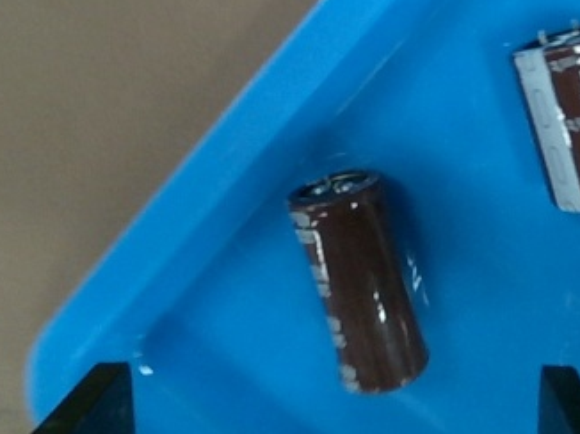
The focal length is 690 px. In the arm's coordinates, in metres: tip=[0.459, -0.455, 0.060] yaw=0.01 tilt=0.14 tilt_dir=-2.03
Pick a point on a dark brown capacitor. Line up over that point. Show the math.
Dark brown capacitor: pixel (340, 219)
Where the gripper would land: (350, 333)
Error right in the image ~ -0.002 m
Error up in the image ~ 0.034 m
Image right, in the arm's axes = (cos(yaw), sin(yaw)) = (cos(0.01), sin(0.01)) = (1.000, 0.010)
Image up, in the arm's axes = (-sin(yaw), cos(yaw)) = (-0.010, 1.000)
Move = error right * image right + error up * image up = -0.002 * (1.000, 0.010) + 0.034 * (-0.010, 1.000) = (-0.002, 0.034) m
Goal = tip + move = (0.459, -0.455) + (-0.002, 0.034) = (0.457, -0.421) m
Length of the move = sqrt((-0.002)**2 + 0.034**2) = 0.034 m
Lined up already (within 0.02 m)? 0.034 >= 0.02, so no
